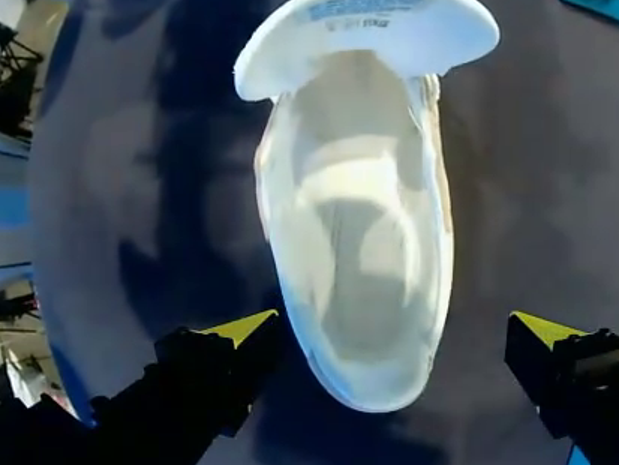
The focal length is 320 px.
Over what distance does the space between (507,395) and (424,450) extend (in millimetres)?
95

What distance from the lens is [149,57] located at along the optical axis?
24.9 cm

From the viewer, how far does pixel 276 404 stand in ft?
0.818

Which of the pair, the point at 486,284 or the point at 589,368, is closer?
the point at 589,368

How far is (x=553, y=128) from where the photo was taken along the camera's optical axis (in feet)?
0.652

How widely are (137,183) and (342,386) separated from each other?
23.9 centimetres

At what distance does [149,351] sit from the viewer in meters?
0.265

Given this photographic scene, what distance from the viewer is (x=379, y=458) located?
0.791ft

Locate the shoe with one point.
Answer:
(352, 224)

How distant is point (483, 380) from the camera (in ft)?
0.728

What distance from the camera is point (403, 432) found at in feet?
0.772

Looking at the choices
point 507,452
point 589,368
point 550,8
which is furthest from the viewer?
point 507,452

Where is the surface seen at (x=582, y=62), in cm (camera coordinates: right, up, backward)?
(25.5, 16.7, -18.6)

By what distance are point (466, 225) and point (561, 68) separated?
0.185 meters

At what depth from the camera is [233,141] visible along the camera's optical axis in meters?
0.239

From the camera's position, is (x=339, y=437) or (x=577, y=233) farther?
(x=339, y=437)

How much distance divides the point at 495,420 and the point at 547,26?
15.51 inches

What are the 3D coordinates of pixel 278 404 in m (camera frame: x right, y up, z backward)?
(-0.036, -0.149, -0.249)
